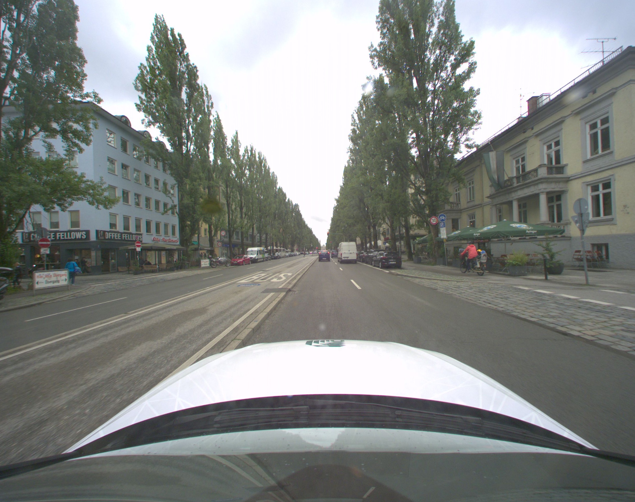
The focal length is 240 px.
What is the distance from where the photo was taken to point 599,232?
1390 cm

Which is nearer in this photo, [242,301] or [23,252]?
[242,301]

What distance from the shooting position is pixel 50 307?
8.29 meters

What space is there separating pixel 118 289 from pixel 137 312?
8624 mm

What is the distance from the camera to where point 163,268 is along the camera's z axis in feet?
77.4

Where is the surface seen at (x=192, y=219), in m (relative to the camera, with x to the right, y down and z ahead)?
(-14.65, -3.32, 26.98)

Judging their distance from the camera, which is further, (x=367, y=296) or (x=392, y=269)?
(x=392, y=269)

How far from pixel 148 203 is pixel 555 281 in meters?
38.9

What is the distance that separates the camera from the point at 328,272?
16.3 metres

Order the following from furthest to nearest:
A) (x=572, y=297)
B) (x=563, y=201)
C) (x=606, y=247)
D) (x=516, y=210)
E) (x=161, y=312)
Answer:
(x=516, y=210)
(x=563, y=201)
(x=606, y=247)
(x=572, y=297)
(x=161, y=312)

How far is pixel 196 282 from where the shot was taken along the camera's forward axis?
1403 centimetres

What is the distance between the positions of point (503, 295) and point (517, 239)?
14170 millimetres

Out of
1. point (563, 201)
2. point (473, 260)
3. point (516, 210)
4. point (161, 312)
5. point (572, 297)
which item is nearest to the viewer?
point (161, 312)

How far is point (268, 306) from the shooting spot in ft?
20.7

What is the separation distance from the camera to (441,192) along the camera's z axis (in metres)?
19.3

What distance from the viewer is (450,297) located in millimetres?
7399

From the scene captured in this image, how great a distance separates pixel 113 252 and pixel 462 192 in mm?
39569

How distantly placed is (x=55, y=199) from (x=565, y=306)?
24127 millimetres

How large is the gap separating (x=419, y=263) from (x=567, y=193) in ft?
35.3

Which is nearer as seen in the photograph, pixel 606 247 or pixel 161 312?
pixel 161 312

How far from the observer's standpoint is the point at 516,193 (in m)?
17.8

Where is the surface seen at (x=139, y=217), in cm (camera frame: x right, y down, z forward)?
(-2217, -386, 2881)

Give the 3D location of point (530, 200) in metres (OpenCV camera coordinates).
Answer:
(16.22, -3.73, 18.46)
